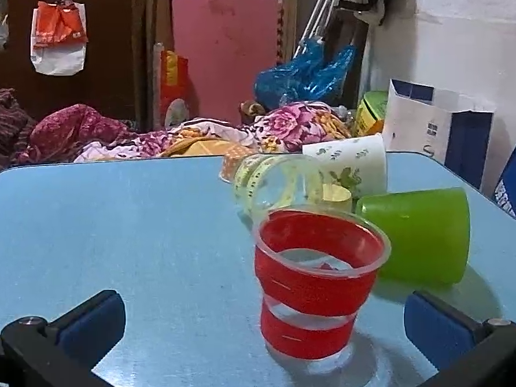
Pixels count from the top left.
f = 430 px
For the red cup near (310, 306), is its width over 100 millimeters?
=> No.
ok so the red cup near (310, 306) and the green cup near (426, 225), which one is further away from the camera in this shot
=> The green cup.
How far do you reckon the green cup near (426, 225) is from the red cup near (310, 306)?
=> 13 centimeters.
